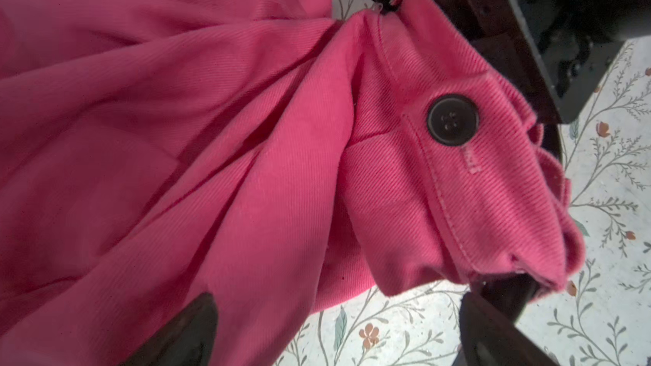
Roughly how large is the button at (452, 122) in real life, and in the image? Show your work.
Real span ≈ 1.8 cm
Endpoints: (452, 94), (452, 146)
Span in pixels = 146 - 94 = 52 px
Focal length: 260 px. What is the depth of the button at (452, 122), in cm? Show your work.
Distance from the camera = focal length * real span / span in pixels = 260 * 1.8 / 52 = 9.0 cm
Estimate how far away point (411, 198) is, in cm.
11.1
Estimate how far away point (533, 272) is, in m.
0.092
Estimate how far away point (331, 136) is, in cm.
11.9
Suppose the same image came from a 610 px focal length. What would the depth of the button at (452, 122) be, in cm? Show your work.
Distance from the camera = focal length * real span / span in pixels = 610 * 1.8 / 52 = 21.1 cm
